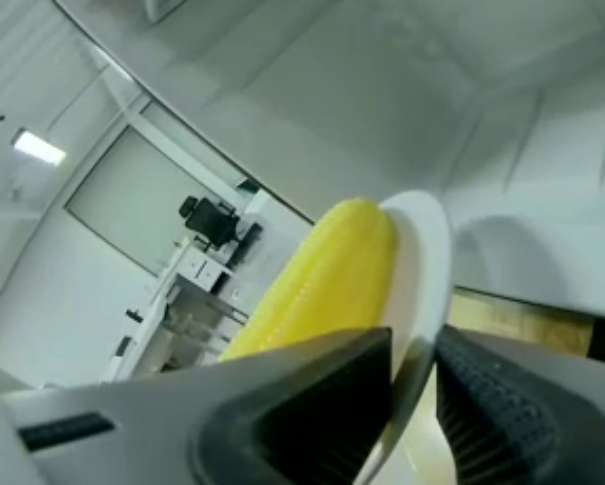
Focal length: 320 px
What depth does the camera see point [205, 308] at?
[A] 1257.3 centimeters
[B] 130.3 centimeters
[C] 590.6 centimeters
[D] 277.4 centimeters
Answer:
D
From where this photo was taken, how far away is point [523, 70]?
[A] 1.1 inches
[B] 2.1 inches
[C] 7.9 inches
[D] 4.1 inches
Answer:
C
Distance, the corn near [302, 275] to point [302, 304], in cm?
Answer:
1.3 centimeters
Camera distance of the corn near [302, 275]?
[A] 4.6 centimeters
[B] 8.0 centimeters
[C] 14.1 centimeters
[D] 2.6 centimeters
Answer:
C
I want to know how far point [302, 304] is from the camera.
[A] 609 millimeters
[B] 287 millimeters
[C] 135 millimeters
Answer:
C
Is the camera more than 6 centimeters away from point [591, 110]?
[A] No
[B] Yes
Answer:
B
